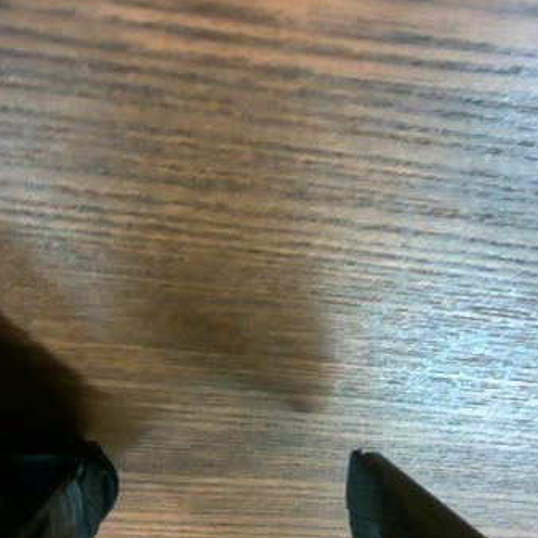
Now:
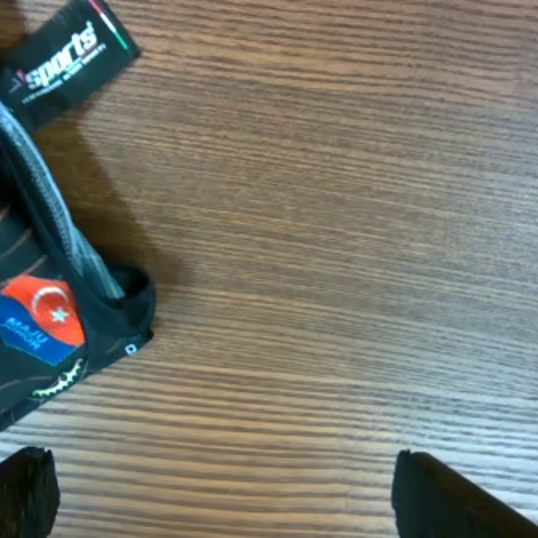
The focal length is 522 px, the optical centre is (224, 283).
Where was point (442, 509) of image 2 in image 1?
on the gripper
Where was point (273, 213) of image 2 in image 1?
[321, 353]
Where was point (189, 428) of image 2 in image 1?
out of view
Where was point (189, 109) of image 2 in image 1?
[129, 143]
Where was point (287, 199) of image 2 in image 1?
[354, 327]
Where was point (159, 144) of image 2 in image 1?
[59, 226]
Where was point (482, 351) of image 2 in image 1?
out of view
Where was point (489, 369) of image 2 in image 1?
out of view
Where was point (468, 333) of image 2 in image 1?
out of view
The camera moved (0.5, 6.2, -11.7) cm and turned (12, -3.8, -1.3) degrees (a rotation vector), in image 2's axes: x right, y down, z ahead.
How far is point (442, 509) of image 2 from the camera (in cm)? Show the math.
Same point in image 1: it moves with the camera, so can't triangulate
Estimated depth ≈ 7.5 cm
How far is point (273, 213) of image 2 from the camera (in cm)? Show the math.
Same point in image 1: (321, 353)
Lens distortion: small
Without the rotation = (321, 353) rotated by (-12, 3.8, 1.3) degrees = (361, 474)
Parallax in y = 474 − 213 = 261 px
Pixels from centre = 474 − 283 = 191 px
Depth = (focal length × move down − pixels from centre × move ahead) / parallax = (522 × 6.2 − 191 × (-11.7)) / 261 = (3236.4 − (-2234.7)) / 261 = 5471.1 / 261 = 21.0 cm
